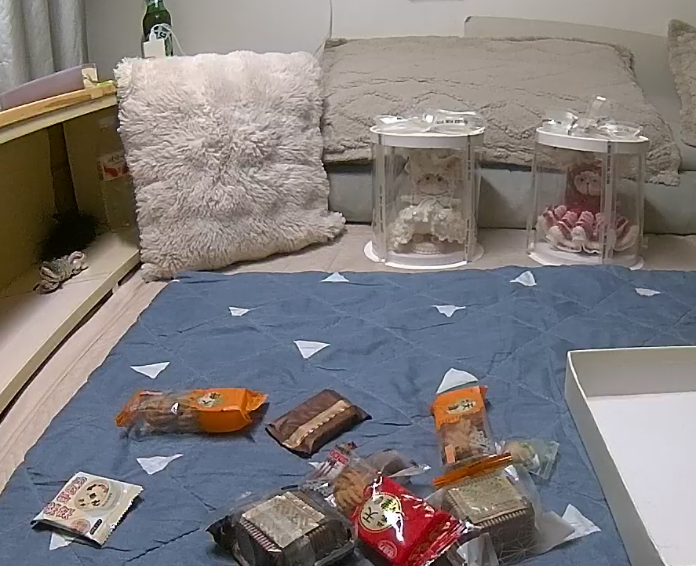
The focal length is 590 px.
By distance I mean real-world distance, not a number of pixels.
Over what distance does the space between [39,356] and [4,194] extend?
450 mm

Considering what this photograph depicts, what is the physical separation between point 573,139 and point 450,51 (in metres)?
0.54

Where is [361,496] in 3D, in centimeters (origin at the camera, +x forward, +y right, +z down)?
(39.8, 0.8, 15.1)

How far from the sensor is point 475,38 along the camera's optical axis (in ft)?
4.32

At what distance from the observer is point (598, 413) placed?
0.51 meters

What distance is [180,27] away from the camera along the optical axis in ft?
4.55

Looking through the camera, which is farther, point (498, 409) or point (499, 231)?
point (499, 231)

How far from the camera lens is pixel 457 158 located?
3.023 feet

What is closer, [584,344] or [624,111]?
[584,344]

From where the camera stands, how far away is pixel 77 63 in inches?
49.56

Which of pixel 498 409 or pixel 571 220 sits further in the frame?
pixel 571 220

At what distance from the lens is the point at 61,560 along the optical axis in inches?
14.02

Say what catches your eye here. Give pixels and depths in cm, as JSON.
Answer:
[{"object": "red packet", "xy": [401, 527], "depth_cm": 36.1}]

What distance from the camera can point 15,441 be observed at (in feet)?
1.74

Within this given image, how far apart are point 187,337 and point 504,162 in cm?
69.7

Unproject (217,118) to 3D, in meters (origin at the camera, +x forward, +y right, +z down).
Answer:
(0.901, -0.211, -0.268)

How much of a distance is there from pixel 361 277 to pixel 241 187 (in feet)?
0.82

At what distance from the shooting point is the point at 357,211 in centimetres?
113.4
